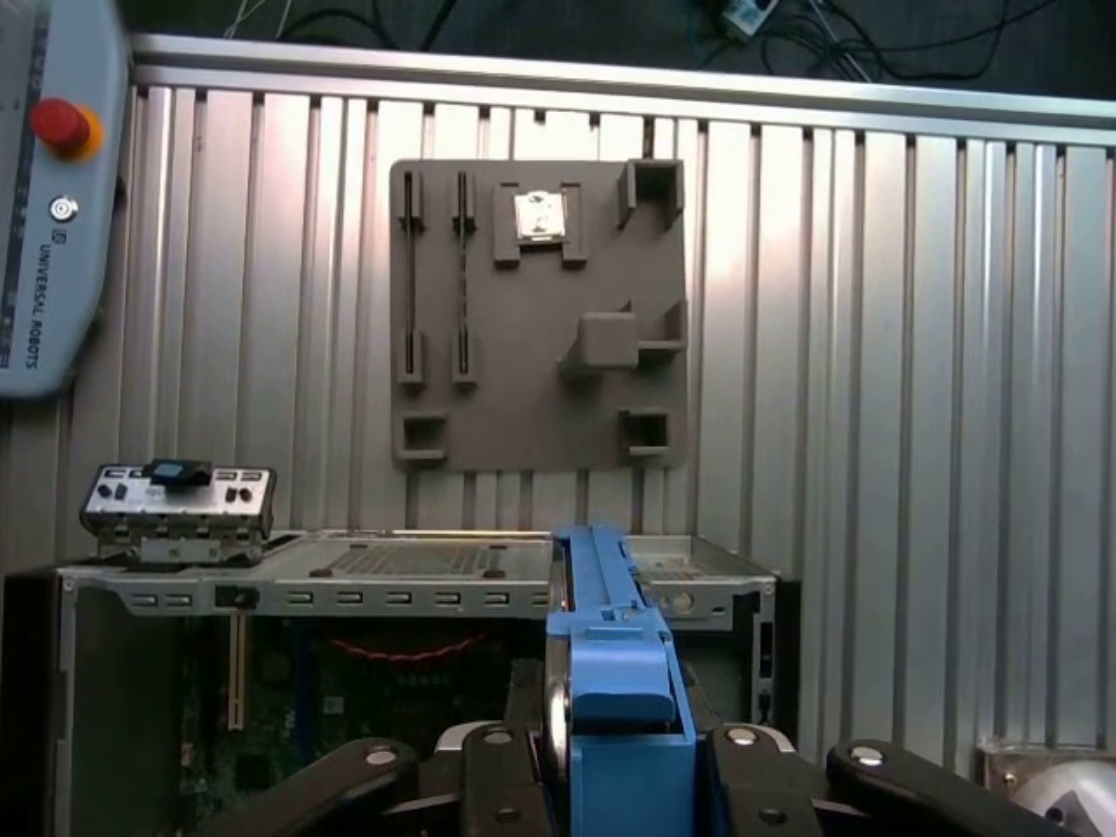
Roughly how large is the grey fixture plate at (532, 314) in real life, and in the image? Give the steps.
True size ≈ 21.8 cm
Opposite edges: (539, 161), (539, 471)
Apparent size = 471 − 161 = 310 px
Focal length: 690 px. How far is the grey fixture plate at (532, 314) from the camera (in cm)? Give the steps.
Distance from the camera = focal length × true size / apparent size = 690 × 21.8 / 310 = 48.5 cm
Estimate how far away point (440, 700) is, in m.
0.461
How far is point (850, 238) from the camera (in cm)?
51.0
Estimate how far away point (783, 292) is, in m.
0.506
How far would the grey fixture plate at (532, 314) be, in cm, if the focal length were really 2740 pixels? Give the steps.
Distance from the camera = focal length × true size / apparent size = 2740 × 21.8 / 310 = 192.7 cm
